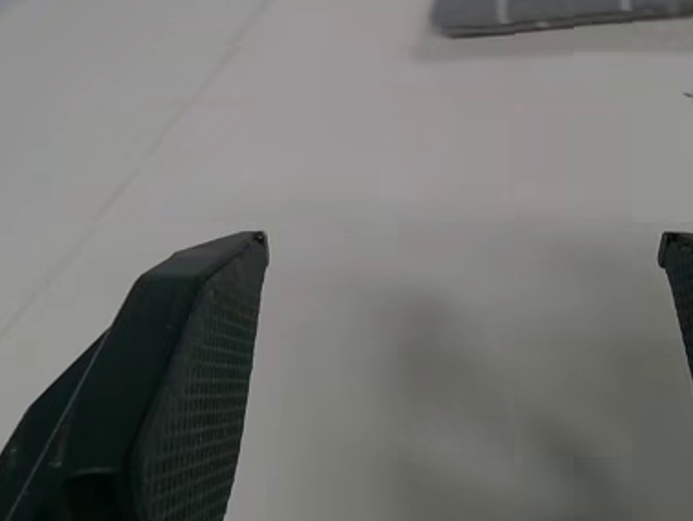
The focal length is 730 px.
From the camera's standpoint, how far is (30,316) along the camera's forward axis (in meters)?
0.264

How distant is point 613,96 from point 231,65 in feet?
0.526

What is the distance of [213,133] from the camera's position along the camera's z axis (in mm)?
259

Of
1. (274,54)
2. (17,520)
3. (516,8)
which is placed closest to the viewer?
(17,520)

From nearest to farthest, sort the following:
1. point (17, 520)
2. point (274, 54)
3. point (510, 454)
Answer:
point (17, 520) → point (510, 454) → point (274, 54)

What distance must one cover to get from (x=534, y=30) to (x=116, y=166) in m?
0.173

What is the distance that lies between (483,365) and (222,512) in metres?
0.068

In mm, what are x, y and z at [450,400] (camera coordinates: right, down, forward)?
(20, 26, 140)

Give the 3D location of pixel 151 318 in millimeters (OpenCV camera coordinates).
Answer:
(-19, 6, 74)

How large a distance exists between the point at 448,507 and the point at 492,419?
0.66 inches

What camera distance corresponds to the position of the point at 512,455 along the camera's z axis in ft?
0.416

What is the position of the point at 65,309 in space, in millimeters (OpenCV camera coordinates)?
(-93, 16, 252)

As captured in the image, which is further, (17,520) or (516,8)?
(516,8)

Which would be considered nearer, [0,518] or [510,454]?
[0,518]

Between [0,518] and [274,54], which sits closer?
[0,518]

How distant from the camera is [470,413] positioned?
0.446ft

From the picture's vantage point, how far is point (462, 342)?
14.4 centimetres

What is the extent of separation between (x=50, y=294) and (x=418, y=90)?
0.149 m

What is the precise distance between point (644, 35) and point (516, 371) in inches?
3.56

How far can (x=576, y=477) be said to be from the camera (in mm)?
116

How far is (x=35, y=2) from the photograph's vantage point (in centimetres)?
50.8

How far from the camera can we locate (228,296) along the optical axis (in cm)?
8.8

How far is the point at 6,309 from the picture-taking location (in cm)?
27.6
